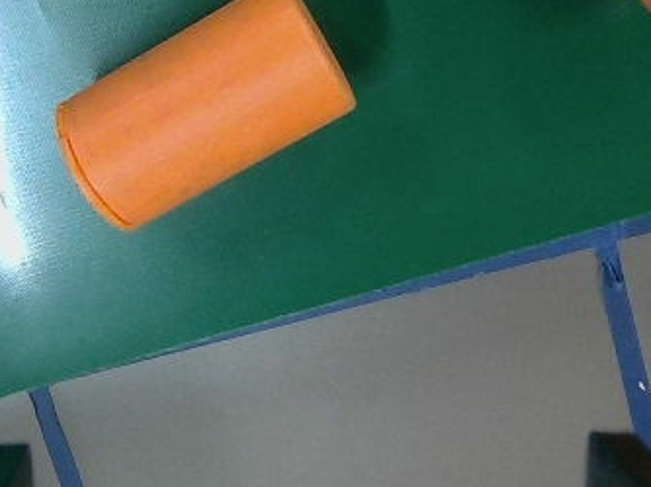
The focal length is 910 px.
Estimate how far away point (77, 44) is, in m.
0.297
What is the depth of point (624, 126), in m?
0.282
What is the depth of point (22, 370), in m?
0.316
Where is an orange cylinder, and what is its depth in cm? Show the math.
Location: (247, 81)
Edge pixels: (77, 178), (323, 37)
Size in the image = sqrt((323 - 77)^2 + (178 - 37)^2) = 284 px
Actual size ≈ 7.6 cm
Distance = focal length * actual size / size in the image = 910 * 7.6 / 284 = 24.4 cm
